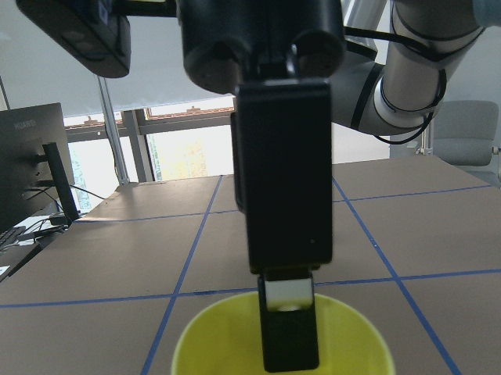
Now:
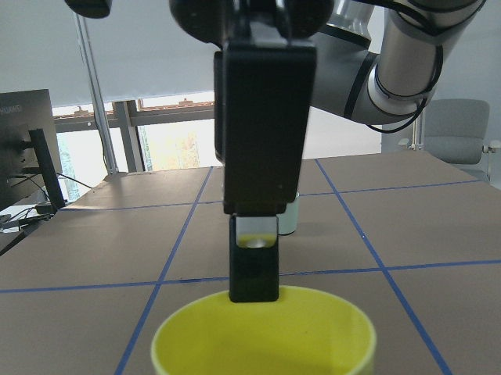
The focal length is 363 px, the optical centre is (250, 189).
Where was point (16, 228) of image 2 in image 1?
[32, 240]
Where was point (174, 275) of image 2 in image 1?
[189, 287]
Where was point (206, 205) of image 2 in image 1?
[217, 214]
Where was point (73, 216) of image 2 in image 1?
[88, 227]
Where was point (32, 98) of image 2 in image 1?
[45, 112]
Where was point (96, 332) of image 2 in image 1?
[115, 346]
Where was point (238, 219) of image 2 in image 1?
moved
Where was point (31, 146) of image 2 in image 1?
[45, 159]
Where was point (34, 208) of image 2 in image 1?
[48, 220]
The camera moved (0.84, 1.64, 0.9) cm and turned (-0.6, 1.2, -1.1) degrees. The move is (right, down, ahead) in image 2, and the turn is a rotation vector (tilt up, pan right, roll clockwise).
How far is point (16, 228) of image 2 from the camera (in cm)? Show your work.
Same point in image 1: (32, 240)
Lens distortion: small
Corrected for the turn = (32, 240) rotated by (0.6, -1.2, 1.1) degrees = (21, 232)
Shift in x = 21 − 16 = 5 px, too small to triangulate
Depth ≈ 109.4 cm
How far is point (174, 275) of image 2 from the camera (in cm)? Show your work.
Same point in image 1: (189, 287)
Lens distortion: small
Corrected for the turn = (189, 287) rotated by (0.6, -1.2, 1.1) degrees = (179, 282)
Shift in y = 282 − 275 = 7 px, too small to triangulate
Depth ≈ 67.7 cm
